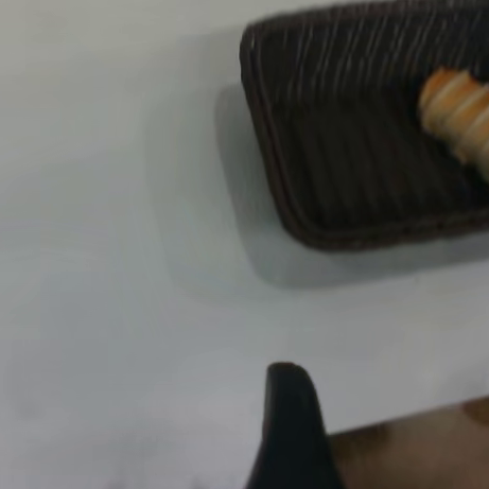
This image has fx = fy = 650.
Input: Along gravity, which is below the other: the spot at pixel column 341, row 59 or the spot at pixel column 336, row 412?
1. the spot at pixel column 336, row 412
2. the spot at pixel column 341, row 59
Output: 1
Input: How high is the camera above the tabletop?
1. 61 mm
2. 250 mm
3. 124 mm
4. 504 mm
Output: 4
